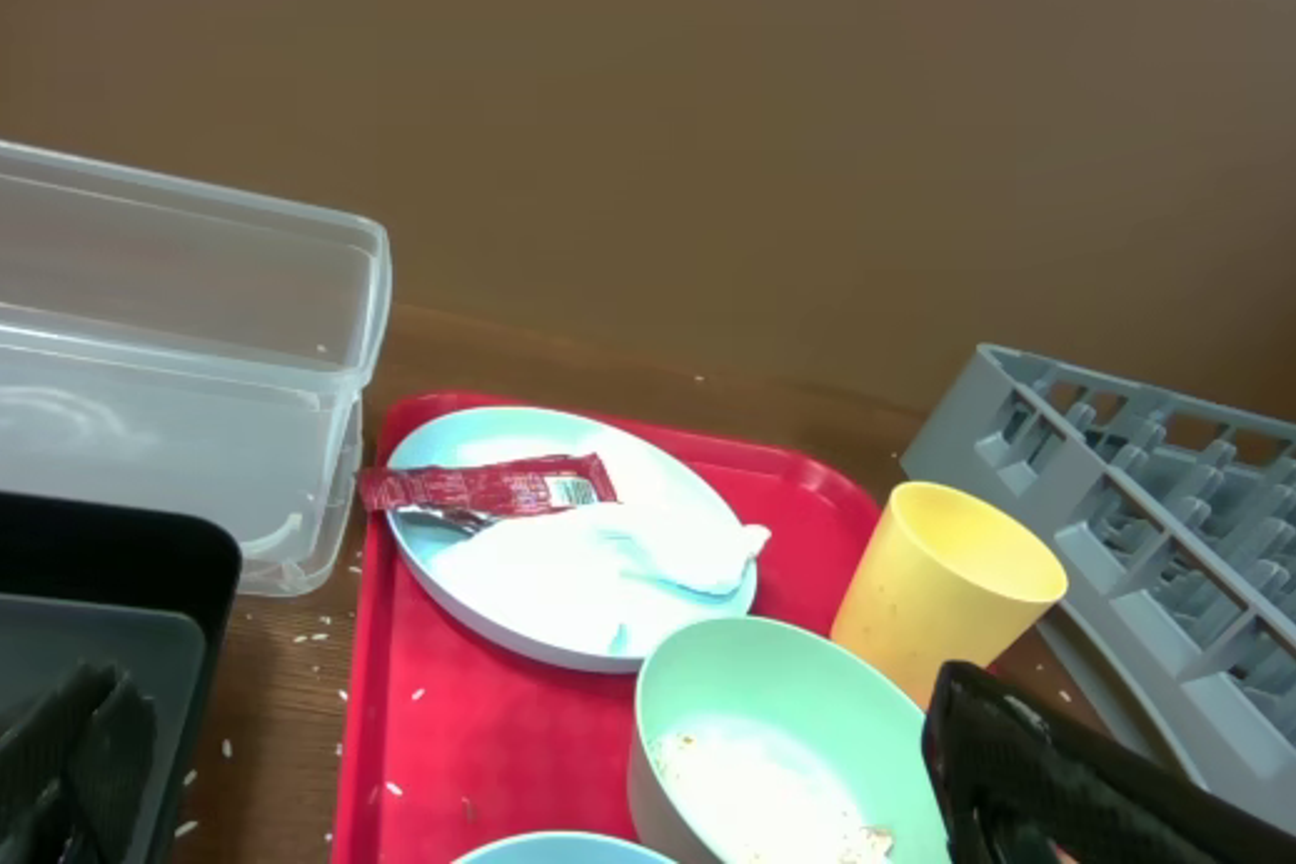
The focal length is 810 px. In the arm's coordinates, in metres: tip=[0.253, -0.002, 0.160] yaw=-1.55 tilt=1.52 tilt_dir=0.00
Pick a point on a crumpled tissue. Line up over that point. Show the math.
Crumpled tissue: at (700, 553)
Where the gripper would land: below the picture
Gap right in the picture ≈ 0.124 m
Gap up in the picture ≈ 0.246 m
Picture right, in the arm's axes = (cos(yaw), sin(yaw)) = (cos(-1.55), sin(-1.55)) = (0.021, -1.000)
Picture up, in the arm's axes = (-sin(yaw), cos(yaw)) = (1.000, 0.021)
Move = gap right × picture right + gap up × picture up = 0.124 × (0.021, -1.000) + 0.246 × (1.000, 0.021) = (0.249, -0.119) m
Target = tip + move = (0.253, -0.002) + (0.249, -0.119) = (0.502, -0.121) m
Length of the move = √(0.249² + (-0.119)²) = 0.276 m
Lined up to begin with (within 0.02 m)? 0.276 ≥ 0.02, so no
